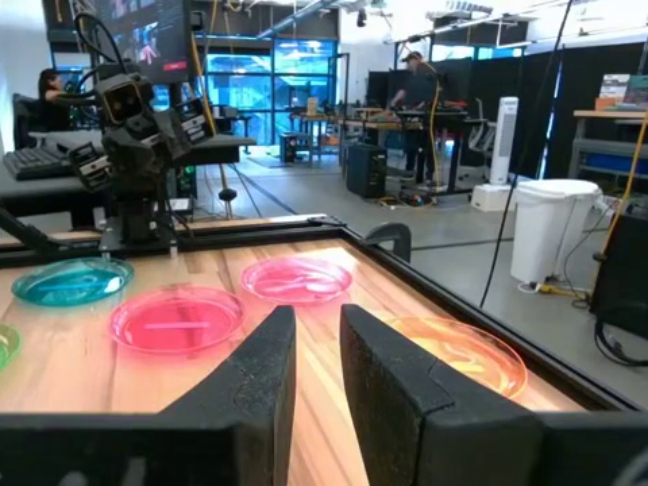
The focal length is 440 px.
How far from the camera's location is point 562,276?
10.192ft

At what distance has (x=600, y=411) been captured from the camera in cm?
38.5

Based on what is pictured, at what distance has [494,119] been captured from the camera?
4812mm

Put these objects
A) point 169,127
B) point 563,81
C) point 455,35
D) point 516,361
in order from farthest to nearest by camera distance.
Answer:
point 455,35
point 563,81
point 169,127
point 516,361

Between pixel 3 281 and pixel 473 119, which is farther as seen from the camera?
pixel 473 119

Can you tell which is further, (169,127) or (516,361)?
(169,127)

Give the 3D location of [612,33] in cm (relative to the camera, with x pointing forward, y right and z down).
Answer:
(432.6, 263.7, -193.3)

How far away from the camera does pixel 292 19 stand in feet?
17.160

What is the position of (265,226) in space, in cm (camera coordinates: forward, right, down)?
(84.8, -11.6, -3.2)

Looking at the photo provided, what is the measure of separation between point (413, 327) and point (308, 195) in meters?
4.613

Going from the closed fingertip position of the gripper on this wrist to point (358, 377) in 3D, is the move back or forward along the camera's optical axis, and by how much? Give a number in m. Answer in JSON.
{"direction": "back", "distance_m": 0.021}

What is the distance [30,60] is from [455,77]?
178.48 inches

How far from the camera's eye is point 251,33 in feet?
17.182

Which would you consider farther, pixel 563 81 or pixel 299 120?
pixel 299 120

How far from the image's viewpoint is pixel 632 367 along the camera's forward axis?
212.9 centimetres

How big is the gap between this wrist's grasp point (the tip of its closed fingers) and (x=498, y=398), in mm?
52

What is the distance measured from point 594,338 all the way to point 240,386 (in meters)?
2.740

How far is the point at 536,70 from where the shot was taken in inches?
176.84

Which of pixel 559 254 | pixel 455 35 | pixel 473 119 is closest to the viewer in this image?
pixel 559 254

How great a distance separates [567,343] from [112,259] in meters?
2.295

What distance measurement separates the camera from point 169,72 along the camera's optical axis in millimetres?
1090

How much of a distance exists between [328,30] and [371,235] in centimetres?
531.9

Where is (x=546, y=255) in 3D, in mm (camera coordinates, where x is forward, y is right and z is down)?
(2952, 1408, 83)

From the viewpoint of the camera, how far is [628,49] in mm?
3925

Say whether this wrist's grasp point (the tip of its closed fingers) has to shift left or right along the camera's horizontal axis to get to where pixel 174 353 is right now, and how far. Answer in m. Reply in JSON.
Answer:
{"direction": "left", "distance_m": 0.152}

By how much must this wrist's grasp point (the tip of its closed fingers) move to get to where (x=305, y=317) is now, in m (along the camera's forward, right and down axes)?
(0.423, -0.023, 0.071)

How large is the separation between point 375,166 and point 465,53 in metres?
1.821
